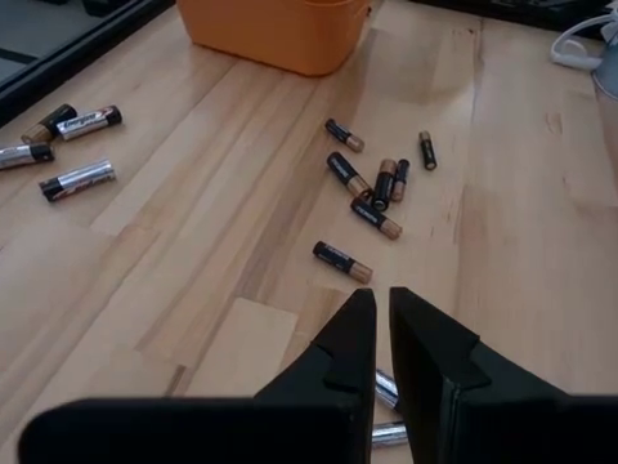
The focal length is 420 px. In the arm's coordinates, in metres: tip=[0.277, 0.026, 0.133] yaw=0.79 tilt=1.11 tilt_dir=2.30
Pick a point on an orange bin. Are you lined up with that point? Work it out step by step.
Orange bin: pixel (294, 34)
Going straight down, the gripper lands at: (325, 461)
Error right in the picture ~ -0.046 m
Error up in the picture ~ 0.353 m
Picture right, in the arm's axes = (cos(yaw), sin(yaw)) = (cos(0.79), sin(0.79)) = (0.704, 0.710)
Picture up, in the arm's axes = (-sin(yaw), cos(yaw)) = (-0.710, 0.704)
Move = error right * picture right + error up * picture up = -0.046 * (0.704, 0.710) + 0.353 * (-0.710, 0.704) = (-0.283, 0.216) m
Goal = tip + move = (0.277, 0.026) + (-0.283, 0.216) = (-0.006, 0.242) m
Length of the move = sqrt((-0.283)**2 + 0.216**2) = 0.356 m
Lined up (within 0.02 m)? 0.356 >= 0.02, so no
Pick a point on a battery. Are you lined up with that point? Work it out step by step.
Battery: pixel (97, 173)
Going straight down, the gripper lands at: (325, 461)
Error right in the picture ~ -0.178 m
Error up in the picture ~ 0.185 m
Picture right, in the arm's axes = (cos(yaw), sin(yaw)) = (cos(0.79), sin(0.79)) = (0.704, 0.710)
Picture up, in the arm's axes = (-sin(yaw), cos(yaw)) = (-0.710, 0.704)
Move = error right * picture right + error up * picture up = -0.178 * (0.704, 0.710) + 0.185 * (-0.710, 0.704) = (-0.257, 0.004) m
Goal = tip + move = (0.277, 0.026) + (-0.257, 0.004) = (0.020, 0.030) m
Length of the move = sqrt((-0.257)**2 + 0.004**2) = 0.257 m
Lined up (within 0.02 m)? 0.257 >= 0.02, so no
